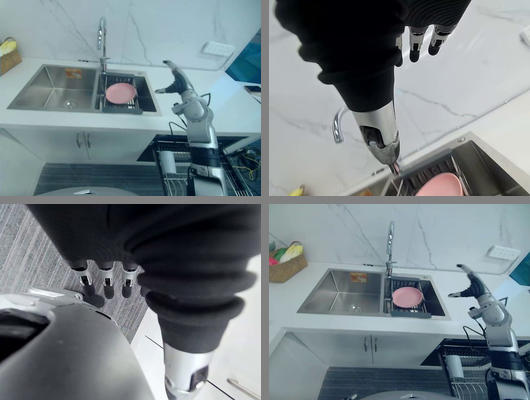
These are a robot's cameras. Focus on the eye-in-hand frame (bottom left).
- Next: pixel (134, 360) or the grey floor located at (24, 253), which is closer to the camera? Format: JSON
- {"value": "pixel (134, 360)"}
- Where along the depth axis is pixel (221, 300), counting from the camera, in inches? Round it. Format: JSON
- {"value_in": 2}
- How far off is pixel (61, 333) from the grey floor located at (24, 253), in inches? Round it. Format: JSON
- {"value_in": 22}
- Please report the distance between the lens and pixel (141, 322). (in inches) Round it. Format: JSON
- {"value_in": 25}
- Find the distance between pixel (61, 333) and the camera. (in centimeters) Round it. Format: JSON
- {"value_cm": 9}
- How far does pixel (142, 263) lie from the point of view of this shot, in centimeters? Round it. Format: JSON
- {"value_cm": 6}
